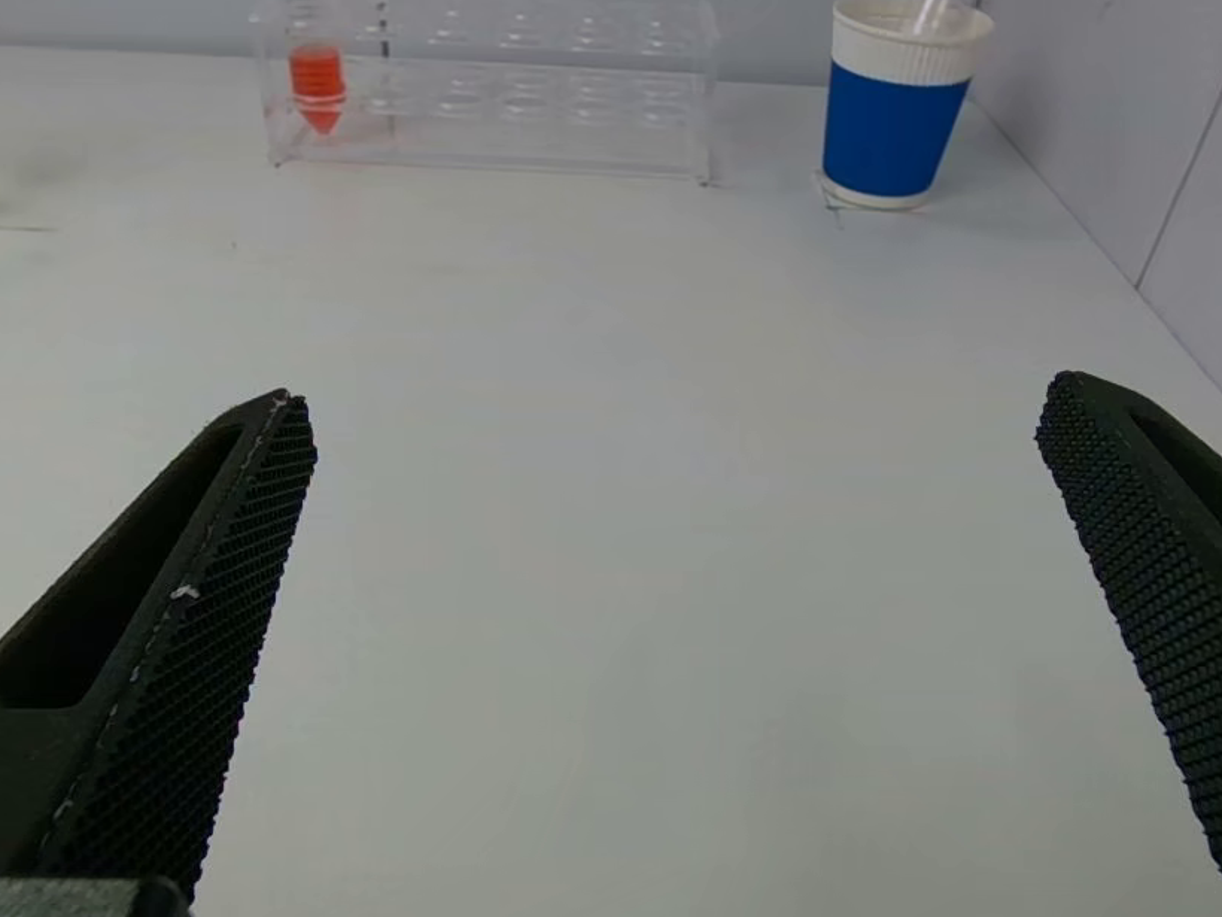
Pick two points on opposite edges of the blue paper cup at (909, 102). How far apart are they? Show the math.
True size ≈ 6.4 cm
Edge pixels: (828, 96), (961, 106)
Apparent size = sqrt((961 - 828)^2 + (106 - 96)^2) = 133 px
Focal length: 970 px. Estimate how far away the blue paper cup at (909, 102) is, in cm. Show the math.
Distance = focal length * true size / apparent size = 970 * 6.4 / 133 = 46.7 cm
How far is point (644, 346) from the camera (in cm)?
39.4
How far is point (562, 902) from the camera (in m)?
0.215
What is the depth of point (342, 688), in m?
0.257
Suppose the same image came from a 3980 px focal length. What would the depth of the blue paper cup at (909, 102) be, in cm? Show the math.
Distance = focal length * true size / apparent size = 3980 * 6.4 / 133 = 191.5 cm
